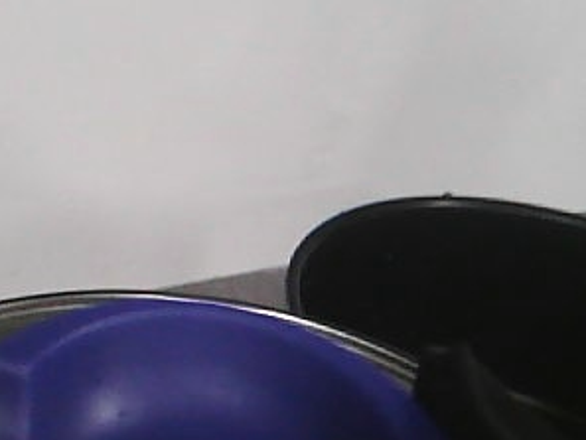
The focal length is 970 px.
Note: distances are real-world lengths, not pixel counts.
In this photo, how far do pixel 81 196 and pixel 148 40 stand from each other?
0.303 feet

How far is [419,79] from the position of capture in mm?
606

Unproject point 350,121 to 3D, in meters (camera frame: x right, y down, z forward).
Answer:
(0.035, -0.060, 0.593)

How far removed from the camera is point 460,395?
98 millimetres

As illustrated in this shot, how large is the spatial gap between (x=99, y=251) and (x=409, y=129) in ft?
0.70

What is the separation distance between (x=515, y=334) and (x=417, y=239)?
0.06m

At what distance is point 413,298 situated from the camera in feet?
1.37

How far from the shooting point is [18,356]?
0.321 ft

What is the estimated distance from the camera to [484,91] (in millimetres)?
640

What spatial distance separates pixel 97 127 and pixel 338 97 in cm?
15.3

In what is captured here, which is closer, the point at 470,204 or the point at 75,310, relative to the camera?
the point at 75,310

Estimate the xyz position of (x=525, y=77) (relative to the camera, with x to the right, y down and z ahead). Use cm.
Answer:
(15.2, -9.4, 65.5)

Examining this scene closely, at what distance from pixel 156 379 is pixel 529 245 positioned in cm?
32.5

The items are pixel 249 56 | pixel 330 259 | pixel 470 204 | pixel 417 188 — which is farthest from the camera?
pixel 417 188

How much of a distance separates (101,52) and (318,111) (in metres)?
0.15

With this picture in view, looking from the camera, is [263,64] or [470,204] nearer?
[470,204]

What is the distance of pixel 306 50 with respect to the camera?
1.805ft

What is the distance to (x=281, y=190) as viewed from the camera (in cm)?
59.0

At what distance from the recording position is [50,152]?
0.49 meters

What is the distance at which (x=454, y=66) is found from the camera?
61.7 cm

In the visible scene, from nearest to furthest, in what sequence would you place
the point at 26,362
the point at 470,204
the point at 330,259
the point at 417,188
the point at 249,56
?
the point at 26,362 → the point at 330,259 → the point at 470,204 → the point at 249,56 → the point at 417,188

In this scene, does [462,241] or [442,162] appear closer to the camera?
[462,241]

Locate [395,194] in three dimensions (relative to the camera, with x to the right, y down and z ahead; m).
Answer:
(0.066, -0.017, 0.642)
